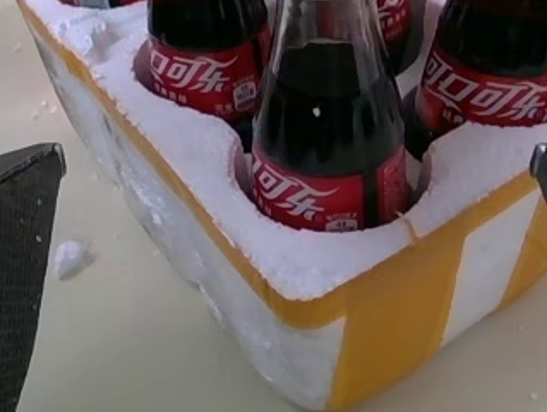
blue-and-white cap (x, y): Can't see any blue-and-white cap.
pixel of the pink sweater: Not in this picture.
